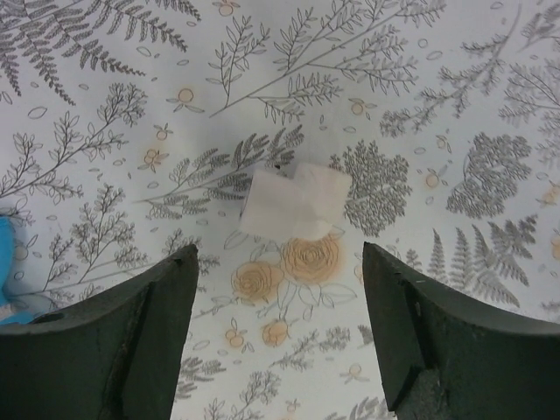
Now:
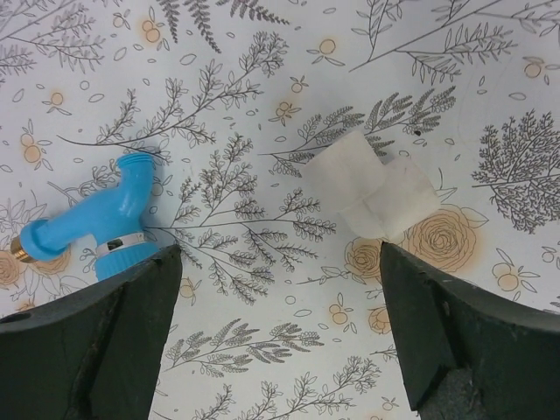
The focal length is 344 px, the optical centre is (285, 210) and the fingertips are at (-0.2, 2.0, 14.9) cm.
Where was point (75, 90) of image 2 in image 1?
out of view
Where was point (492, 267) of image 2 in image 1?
[353, 269]
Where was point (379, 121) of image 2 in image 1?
[243, 159]
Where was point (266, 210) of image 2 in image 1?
[149, 255]
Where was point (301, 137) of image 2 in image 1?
[173, 181]
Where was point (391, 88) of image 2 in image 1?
[249, 130]
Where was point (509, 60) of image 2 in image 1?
[339, 102]
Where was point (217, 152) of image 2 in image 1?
[87, 205]
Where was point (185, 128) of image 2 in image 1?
[45, 184]
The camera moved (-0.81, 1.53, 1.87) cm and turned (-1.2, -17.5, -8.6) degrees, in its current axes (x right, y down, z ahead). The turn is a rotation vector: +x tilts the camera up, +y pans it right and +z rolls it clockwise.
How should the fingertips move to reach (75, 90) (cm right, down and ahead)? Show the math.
In image 1: out of view, so can't triangulate
Depth by eye ≈ 22.0 cm
Right of the camera ≈ -13.6 cm
Down from the camera ≈ -7.8 cm
From the fingertips = (right, down, depth) - fingertips = (-13.6, -7.8, 22.0) - (-0.2, 2.0, 14.9) = (-13.4, -9.8, 7.1) cm
Between the fingers? no
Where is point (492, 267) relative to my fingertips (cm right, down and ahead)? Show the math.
In image 1: (353, 269)
Lens distortion: small
Without the rotation = (353, 269) rotated by (1.2, 17.5, 8.6) degrees = (461, 287)
Parallax in x = 461 - 492 = -31 px
Pixels from centre = 461 - 285 = 176 px
Depth = (focal length · move right - pixels from centre · move ahead) / parallax = (344 · (-0.81) - 176 · 1.87) / (-31) = (-278.64 - 329.12) / (-31) = -607.76 / (-31) = 19.6 cm
Right of the camera = (x - centre x) · depth / focal length = (492 - 285) · 19.6 / 344 = 11.8 cm
Down from the camera = (y - centre y) · depth / focal length = (267 - 210) · 19.6 / 344 = 3.2 cm
From the fingertips = (right, down, depth) - fingertips = (11.8, 3.2, 19.6) - (-0.2, 2.0, 14.9) = (12.0, 1.2, 4.7) cm
Between the fingers? no
